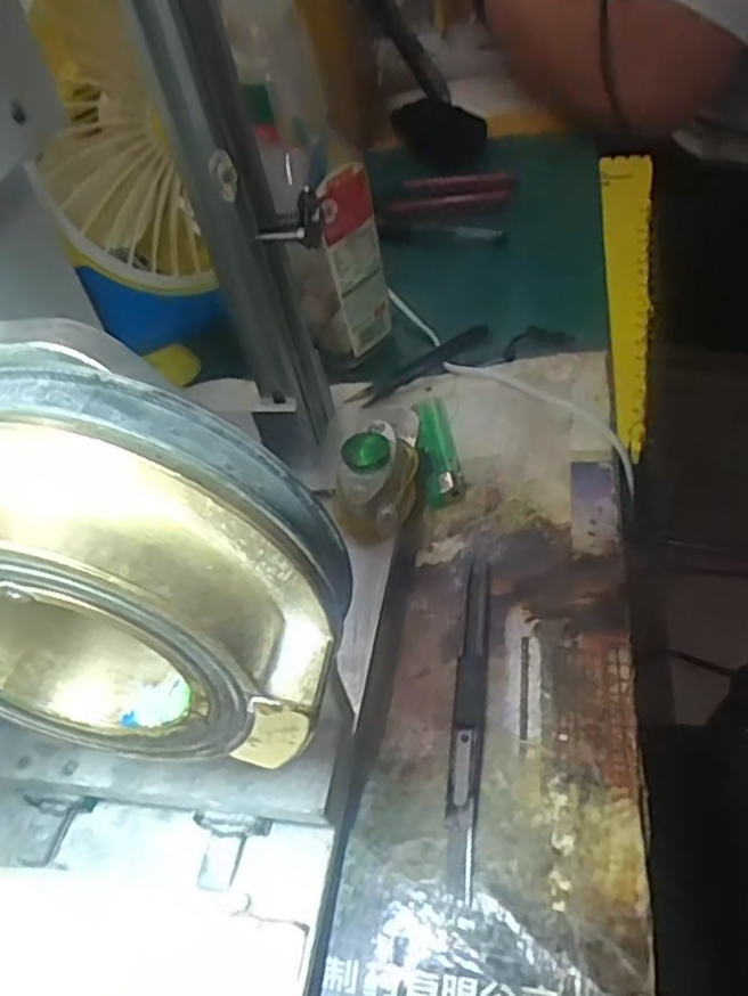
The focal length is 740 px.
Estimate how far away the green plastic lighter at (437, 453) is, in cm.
41.2
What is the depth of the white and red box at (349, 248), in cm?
45.4
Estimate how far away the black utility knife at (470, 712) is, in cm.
30.7
